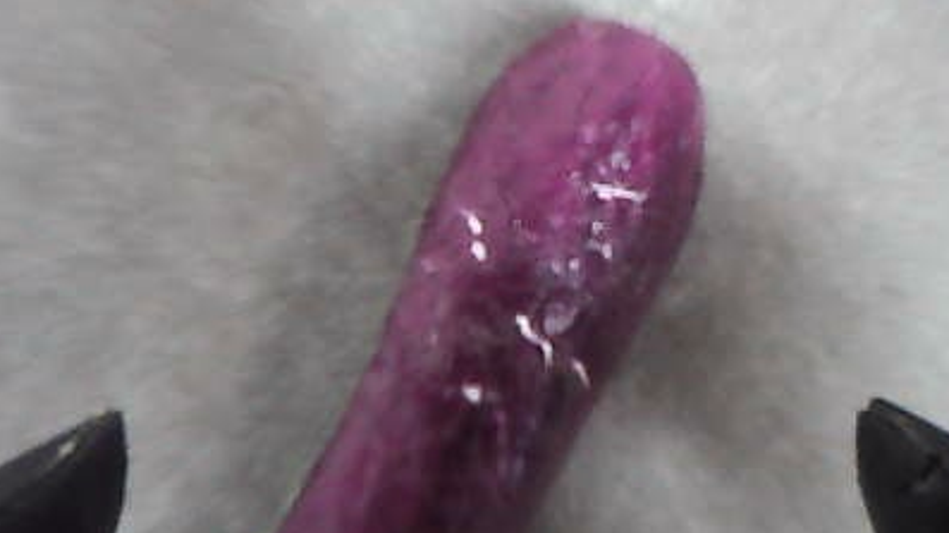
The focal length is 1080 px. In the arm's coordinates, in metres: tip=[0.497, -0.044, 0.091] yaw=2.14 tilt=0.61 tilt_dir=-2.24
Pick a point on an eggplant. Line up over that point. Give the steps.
Eggplant: pixel (515, 390)
Where the gripper would land: (556, 443)
Gap right in the picture: about -0.005 m
Gap up in the picture: about 0.008 m
Picture right, in the arm's axes = (cos(yaw), sin(yaw)) = (cos(2.14), sin(2.14)) = (-0.539, 0.842)
Picture up, in the arm's axes = (-sin(yaw), cos(yaw)) = (-0.842, -0.539)
Move = gap right * picture right + gap up * picture up = -0.005 * (-0.539, 0.842) + 0.008 * (-0.842, -0.539) = (-0.004, -0.009) m
Goal = tip + move = (0.497, -0.044) + (-0.004, -0.009) = (0.493, -0.053) m
Length of the move = sqrt((-0.004)^2 + (-0.009)^2) = 0.010 m
Lined up to begin with (within 0.02 m)? 0.010 < 0.02, so yes
